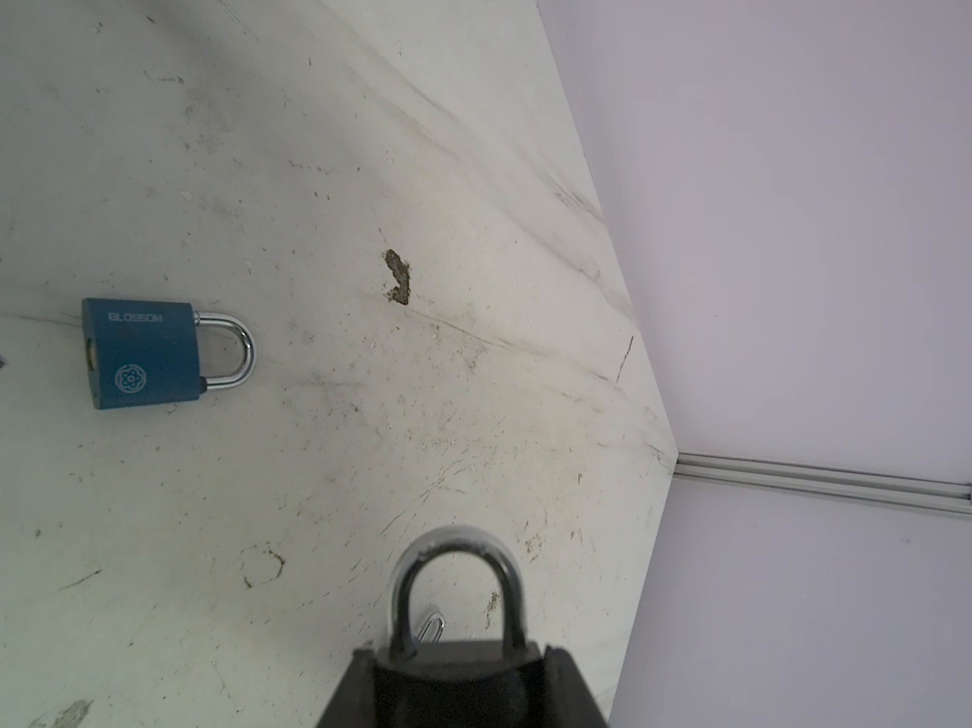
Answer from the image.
Compared with the dark padlock at pixel (x=459, y=694), which side edge of the frame is the blue padlock at pixel (x=141, y=335) closer to, left or right?
(A) left (B) right
Answer: (A) left
If this photo were printed on clear film and viewed from the back, would the dark padlock at pixel (x=459, y=694) be on the left or right of the blue padlock at pixel (x=141, y=335)?
(A) right (B) left
Answer: (B) left
Pulled directly away from the camera, would the blue padlock at pixel (x=141, y=335) lead the way ahead of the dark padlock at pixel (x=459, y=694)?
(A) no (B) yes
Answer: (B) yes
Trimming the image from the bottom edge upward, which of the dark padlock at pixel (x=459, y=694) or the blue padlock at pixel (x=141, y=335) stays visible longer?
(A) the dark padlock (B) the blue padlock
Answer: (B) the blue padlock
Measuring in pixels up from the bottom edge of the photo, is the dark padlock at pixel (x=459, y=694) at a lesser height than the blue padlock at pixel (x=141, y=335)?
(A) no (B) yes
Answer: (B) yes
